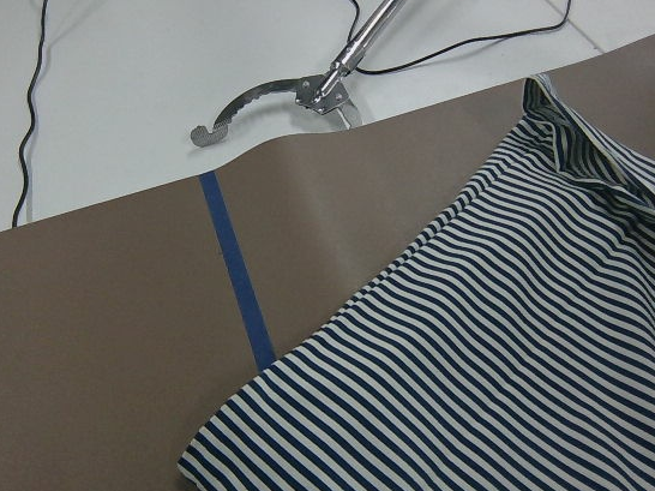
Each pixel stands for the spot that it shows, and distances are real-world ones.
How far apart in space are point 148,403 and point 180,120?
33.0cm

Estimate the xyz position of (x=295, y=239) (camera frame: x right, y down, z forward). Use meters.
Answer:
(-0.018, -0.003, 0.318)

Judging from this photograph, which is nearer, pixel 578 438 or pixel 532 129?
pixel 578 438

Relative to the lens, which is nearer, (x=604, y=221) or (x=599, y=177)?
(x=604, y=221)

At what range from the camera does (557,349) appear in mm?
276

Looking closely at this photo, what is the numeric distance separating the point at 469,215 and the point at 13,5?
2.038 ft

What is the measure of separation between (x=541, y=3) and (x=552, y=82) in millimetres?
285

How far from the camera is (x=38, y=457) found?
0.838 feet

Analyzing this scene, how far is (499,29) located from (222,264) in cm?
43.9

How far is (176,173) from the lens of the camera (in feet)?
1.61

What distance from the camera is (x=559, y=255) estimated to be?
0.30 m

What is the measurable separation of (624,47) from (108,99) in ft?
1.50

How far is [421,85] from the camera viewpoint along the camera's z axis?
1.785ft

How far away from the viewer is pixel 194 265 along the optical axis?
311 mm

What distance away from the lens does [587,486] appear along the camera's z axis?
0.24 m

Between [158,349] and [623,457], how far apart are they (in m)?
0.22

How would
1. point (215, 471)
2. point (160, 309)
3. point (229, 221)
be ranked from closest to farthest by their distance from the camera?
point (215, 471)
point (160, 309)
point (229, 221)

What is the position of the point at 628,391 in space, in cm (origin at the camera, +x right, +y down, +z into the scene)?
(13.9, 6.8, 26.1)

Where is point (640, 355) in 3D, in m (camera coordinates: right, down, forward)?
(0.147, 0.052, 0.265)

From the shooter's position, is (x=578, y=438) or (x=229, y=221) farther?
(x=229, y=221)

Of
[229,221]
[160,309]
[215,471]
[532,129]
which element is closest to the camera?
[215,471]

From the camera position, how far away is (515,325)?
0.917 feet

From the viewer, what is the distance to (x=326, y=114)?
51.6 cm
